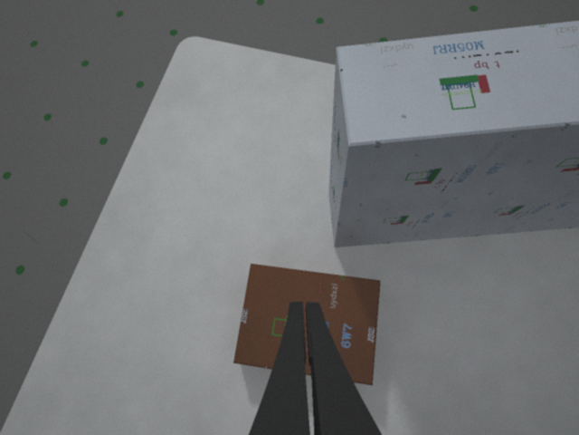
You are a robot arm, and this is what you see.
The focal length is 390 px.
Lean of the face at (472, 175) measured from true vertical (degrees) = 0
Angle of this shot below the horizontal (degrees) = 72
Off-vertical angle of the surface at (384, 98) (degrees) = 90
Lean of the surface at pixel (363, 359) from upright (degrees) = 90
